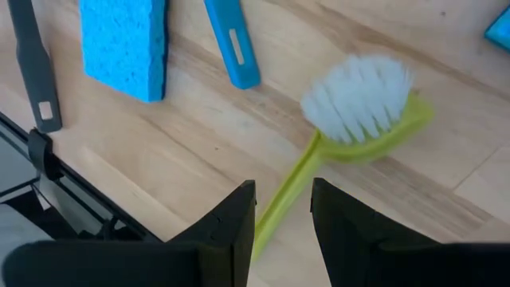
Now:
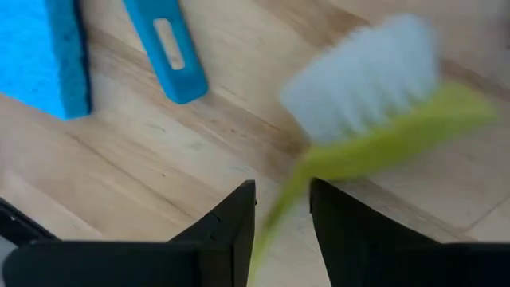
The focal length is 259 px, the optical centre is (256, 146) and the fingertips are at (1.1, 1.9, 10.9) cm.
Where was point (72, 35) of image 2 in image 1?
[161, 39]
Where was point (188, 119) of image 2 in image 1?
[241, 103]
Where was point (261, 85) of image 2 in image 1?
[300, 77]
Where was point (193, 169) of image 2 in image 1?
[241, 143]
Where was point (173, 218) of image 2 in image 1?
[220, 184]
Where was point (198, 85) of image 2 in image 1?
[254, 77]
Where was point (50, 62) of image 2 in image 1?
[144, 58]
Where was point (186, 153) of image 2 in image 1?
[238, 130]
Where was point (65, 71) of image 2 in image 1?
[152, 65]
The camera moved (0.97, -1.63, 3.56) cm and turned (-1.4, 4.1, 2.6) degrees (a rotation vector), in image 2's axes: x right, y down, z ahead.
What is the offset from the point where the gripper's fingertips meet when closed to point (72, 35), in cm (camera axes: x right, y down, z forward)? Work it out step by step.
Match in image 1: (161, 39)
Lens distortion: small
Without the rotation = (161, 39) rotated by (1.4, -4.1, -2.6) degrees = (133, 33)
Parallax in x = 133 - 72 = 61 px
Pixels from centre = 133 - 256 = -123 px
Depth = (focal length * move right - pixels from centre * move ahead) / parallax = (259 * 0.97 - (-123) * 3.56) / 61 = (251.23 - (-437.88)) / 61 = 689.11 / 61 = 11.3 cm
Right of the camera = (x - centre x) * depth / focal length = (72 - 256) * 11.3 / 259 = -8.0 cm
Down from the camera = (y - centre y) * depth / focal length = (35 - 146) * 11.3 / 259 = -4.8 cm
From the fingertips = (right, down, depth) - fingertips = (-8.0, -4.8, 11.3) - (1.1, 1.9, 10.9) = (-9.1, -6.7, 0.4) cm
Between the fingers? no
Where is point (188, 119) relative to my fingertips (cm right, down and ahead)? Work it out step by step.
Match in image 1: (241, 103)
Lens distortion: small
Without the rotation = (241, 103) rotated by (1.4, -4.1, -2.6) degrees = (220, 97)
Parallax in x = 220 - 188 = 32 px
Pixels from centre = 220 - 256 = -36 px
Depth = (focal length * move right - pixels from centre * move ahead) / parallax = (259 * 0.97 - (-36) * 3.56) / 32 = (251.23 - (-128.16)) / 32 = 379.39 / 32 = 11.9 cm
Right of the camera = (x - centre x) * depth / focal length = (188 - 256) * 11.9 / 259 = -3.1 cm
Down from the camera = (y - centre y) * depth / focal length = (119 - 146) * 11.9 / 259 = -1.2 cm
From the fingertips = (right, down, depth) - fingertips = (-3.1, -1.2, 11.9) - (1.1, 1.9, 10.9) = (-4.2, -3.1, 1.0) cm
Between the fingers? no
